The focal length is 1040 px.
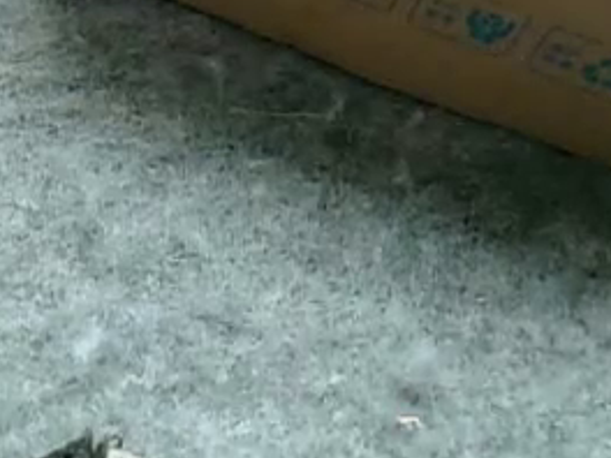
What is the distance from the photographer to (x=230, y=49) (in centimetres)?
20.9

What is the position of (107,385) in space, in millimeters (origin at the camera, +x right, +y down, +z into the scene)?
(-33, 26, 171)

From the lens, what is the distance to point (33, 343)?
0.172m

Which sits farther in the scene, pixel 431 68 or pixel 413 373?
pixel 431 68

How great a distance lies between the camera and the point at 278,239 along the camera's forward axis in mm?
192

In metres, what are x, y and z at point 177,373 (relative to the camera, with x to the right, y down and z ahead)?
(-0.022, 0.025, 0.175)

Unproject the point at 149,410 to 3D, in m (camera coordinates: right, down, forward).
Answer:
(-0.026, 0.030, 0.171)

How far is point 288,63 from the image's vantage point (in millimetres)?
211

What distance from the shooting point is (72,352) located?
0.173m

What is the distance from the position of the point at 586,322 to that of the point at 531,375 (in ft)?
0.053

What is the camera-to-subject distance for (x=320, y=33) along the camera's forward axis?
0.686 ft

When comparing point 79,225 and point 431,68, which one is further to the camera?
point 431,68

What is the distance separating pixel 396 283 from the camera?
0.634 feet

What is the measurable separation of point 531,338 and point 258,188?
0.184 ft

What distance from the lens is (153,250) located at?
18.5cm

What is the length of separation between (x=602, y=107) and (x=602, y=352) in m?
0.045

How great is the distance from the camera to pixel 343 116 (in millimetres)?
208

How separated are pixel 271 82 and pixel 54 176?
48 millimetres
